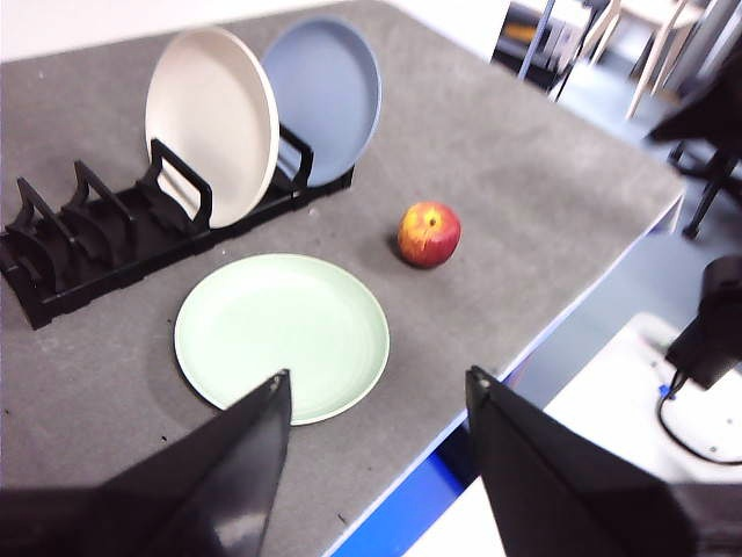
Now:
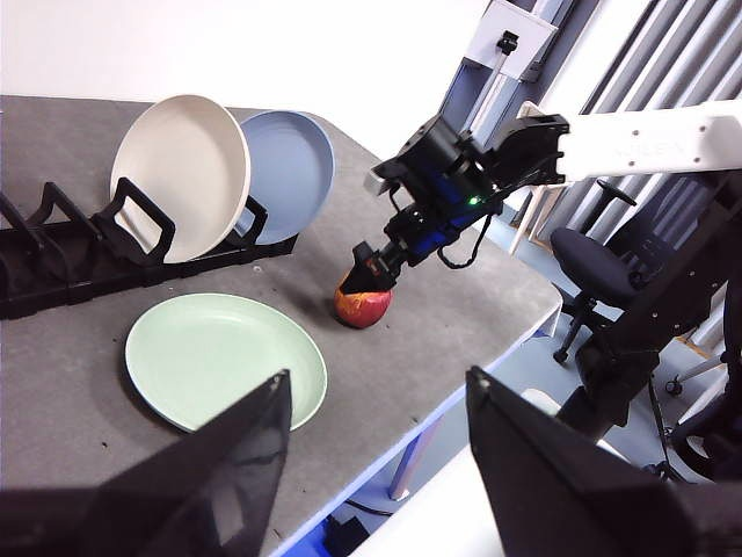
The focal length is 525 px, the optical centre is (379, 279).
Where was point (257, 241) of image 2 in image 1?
[309, 183]
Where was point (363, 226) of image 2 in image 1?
[432, 138]
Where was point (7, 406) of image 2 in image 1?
[69, 409]
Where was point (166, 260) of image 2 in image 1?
[212, 224]
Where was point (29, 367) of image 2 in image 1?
[87, 363]
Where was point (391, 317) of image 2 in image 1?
[467, 247]
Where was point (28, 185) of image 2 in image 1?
[73, 156]
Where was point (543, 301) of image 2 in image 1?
[659, 194]
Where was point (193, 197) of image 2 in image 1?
[227, 149]
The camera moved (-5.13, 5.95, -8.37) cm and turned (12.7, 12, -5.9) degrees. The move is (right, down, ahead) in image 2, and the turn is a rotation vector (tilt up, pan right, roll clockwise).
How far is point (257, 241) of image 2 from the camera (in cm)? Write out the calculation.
Match in image 1: (309, 183)
Lens distortion: small
With the camera's turn undone = (309, 183) rotated by (-12.7, -12, 5.9) degrees = (199, 286)
Shift in x = 199 - 257 = -58 px
Pixels from centre = 199 - 379 = -180 px
Depth = (focal length * move right - pixels from centre * move ahead) / shift = (525 * (-5.13) - (-180) * (-8.37)) / (-58) = (-2693.25 - 1506.6) / (-58) = -4199.85 / (-58) = 72.4 cm
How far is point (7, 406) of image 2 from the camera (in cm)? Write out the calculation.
Match in image 1: (69, 409)
Lens distortion: small
With the camera's turn undone = (69, 409) rotated by (-12.7, -12, 5.9) degrees = (-165, 530)
Shift in x = -165 - 7 = -172 px
Pixels from centre = -165 - 379 = -544 px
Depth = (focal length * move right - pixels from centre * move ahead) / shift = (525 * (-5.13) - (-544) * (-8.37)) / (-172) = (-2693.25 - 4553.28) / (-172) = -7246.53 / (-172) = 42.1 cm
